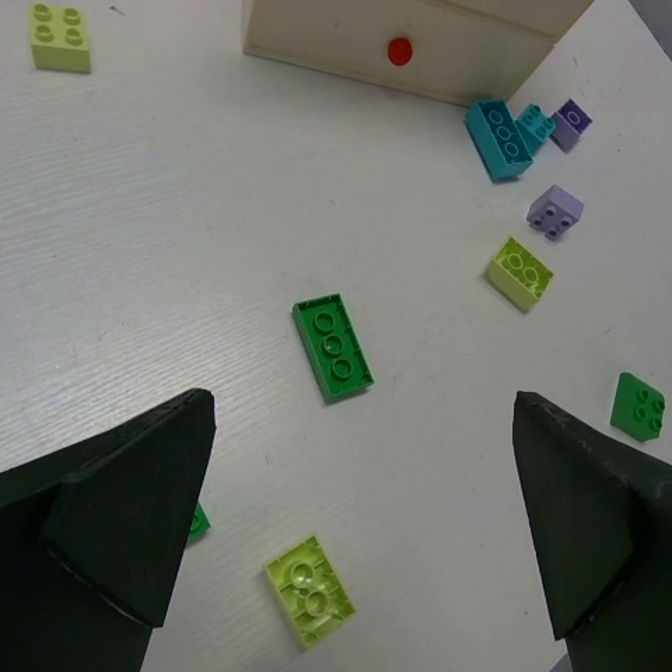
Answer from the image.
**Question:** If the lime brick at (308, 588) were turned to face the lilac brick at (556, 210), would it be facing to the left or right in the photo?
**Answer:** right

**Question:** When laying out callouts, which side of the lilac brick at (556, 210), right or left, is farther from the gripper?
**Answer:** right

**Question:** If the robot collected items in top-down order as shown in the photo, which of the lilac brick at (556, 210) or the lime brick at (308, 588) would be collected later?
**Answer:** the lime brick

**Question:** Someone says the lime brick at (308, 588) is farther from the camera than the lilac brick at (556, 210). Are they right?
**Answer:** no

